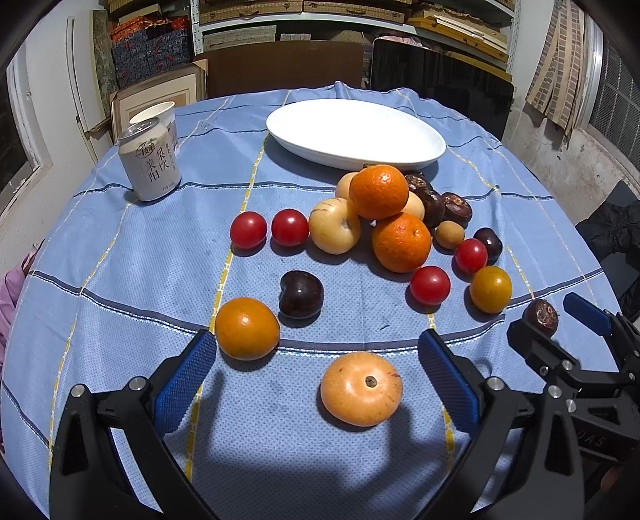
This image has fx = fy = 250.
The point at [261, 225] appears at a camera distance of 19.0 centimetres.
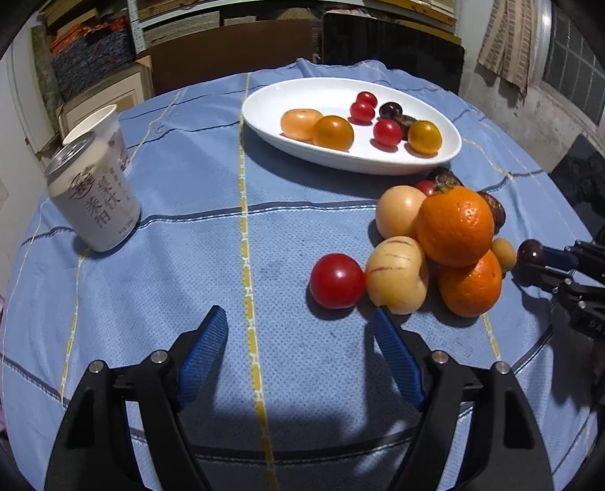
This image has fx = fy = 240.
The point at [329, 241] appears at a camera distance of 16.2 centimetres.
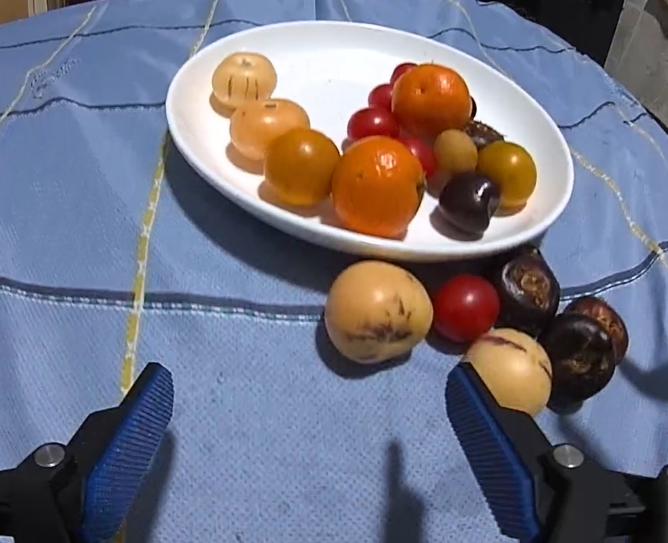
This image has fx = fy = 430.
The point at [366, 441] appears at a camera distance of 15.7 centimetres.
